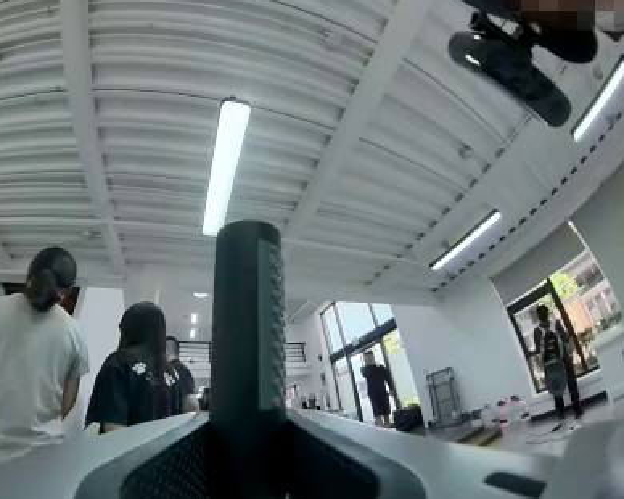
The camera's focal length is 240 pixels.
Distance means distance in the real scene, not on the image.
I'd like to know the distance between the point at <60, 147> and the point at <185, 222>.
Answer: 138 centimeters
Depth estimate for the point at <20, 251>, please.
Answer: 165 centimeters
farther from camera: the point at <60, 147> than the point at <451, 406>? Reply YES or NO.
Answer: NO
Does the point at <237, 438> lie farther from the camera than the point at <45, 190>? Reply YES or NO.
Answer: NO
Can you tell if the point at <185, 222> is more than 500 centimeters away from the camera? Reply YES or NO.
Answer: NO
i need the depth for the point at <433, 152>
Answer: 237 centimeters
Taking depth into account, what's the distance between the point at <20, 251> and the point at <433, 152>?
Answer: 477 centimeters
